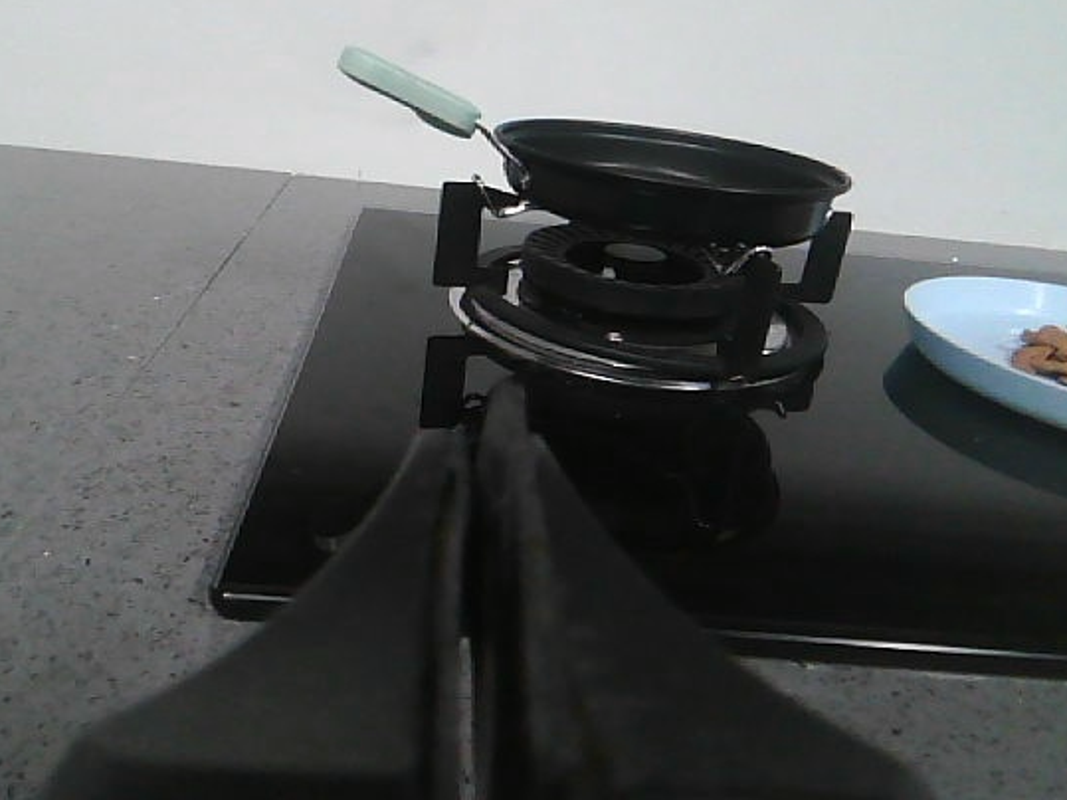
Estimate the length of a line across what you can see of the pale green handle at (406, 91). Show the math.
Real span ~ 6.0 cm
Opposite edges: (341, 58), (477, 127)
Apparent span = sqrt((477 - 341)**2 + (127 - 58)**2) = 153 px
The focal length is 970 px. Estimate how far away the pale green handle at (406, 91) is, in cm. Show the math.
Distance = focal length * real span / apparent span = 970 * 6.0 / 153 = 38.0 cm
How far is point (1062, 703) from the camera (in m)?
0.252
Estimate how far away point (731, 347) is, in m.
0.402
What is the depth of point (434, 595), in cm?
8.3
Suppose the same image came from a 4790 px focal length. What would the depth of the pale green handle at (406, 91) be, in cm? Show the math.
Distance = focal length * real span / apparent span = 4790 * 6.0 / 153 = 187.8 cm
